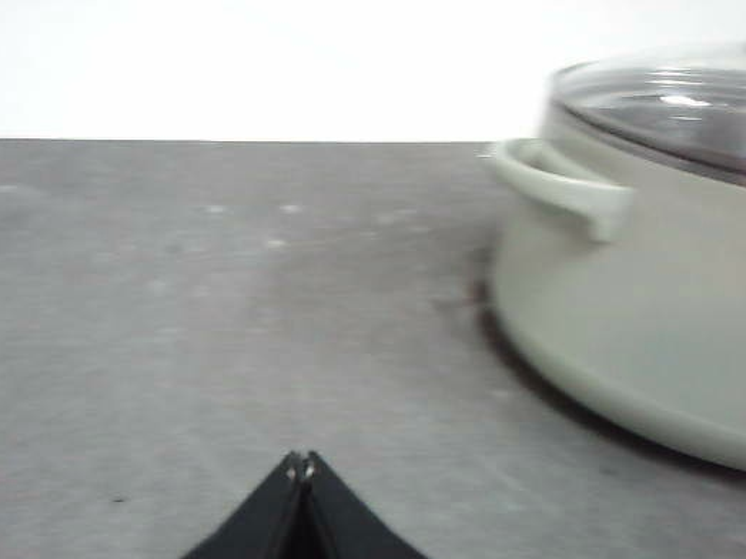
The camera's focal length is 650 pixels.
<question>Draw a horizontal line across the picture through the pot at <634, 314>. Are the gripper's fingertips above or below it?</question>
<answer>Below</answer>
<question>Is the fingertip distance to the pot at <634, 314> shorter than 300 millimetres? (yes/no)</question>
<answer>Yes</answer>
